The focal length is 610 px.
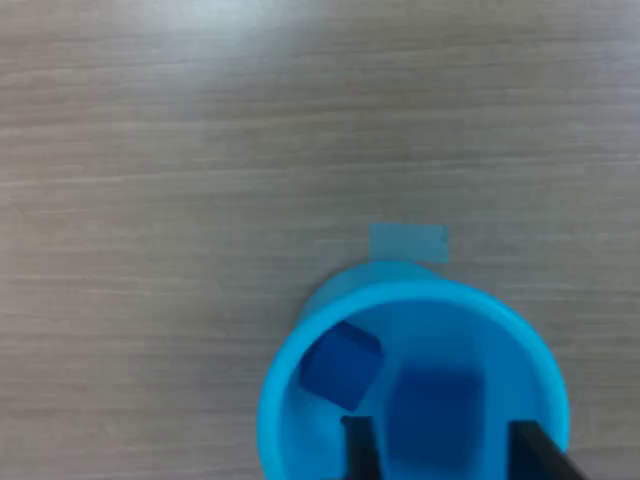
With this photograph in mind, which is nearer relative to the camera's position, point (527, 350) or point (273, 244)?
point (527, 350)

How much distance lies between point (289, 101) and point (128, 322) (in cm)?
11.7

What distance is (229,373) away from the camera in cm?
27.1

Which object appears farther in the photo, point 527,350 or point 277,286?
point 277,286

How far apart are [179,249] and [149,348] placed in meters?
0.046

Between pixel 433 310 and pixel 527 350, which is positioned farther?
pixel 433 310

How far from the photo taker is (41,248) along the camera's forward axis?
260 mm

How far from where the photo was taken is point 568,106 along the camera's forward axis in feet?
0.831

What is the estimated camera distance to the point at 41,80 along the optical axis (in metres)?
0.249

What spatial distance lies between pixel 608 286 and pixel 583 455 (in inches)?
3.10

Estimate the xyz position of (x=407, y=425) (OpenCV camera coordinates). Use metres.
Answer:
(0.038, 0.079, 0.265)

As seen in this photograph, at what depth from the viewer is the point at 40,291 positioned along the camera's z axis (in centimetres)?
26.3

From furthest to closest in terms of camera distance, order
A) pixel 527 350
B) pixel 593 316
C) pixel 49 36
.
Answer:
1. pixel 593 316
2. pixel 49 36
3. pixel 527 350

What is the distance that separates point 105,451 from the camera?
276mm

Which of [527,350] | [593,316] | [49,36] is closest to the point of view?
[527,350]

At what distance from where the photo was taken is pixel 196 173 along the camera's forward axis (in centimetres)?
25.6

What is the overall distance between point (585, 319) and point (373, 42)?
150 millimetres

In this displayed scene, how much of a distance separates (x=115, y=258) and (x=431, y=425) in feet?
0.499

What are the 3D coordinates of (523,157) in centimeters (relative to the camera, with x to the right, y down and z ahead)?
(8.5, -3.5, 25.7)

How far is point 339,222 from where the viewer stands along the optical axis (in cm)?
26.0

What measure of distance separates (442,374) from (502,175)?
88 mm

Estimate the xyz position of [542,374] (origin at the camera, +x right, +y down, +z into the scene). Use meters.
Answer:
(0.071, 0.042, 0.197)

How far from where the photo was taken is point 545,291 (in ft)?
0.875
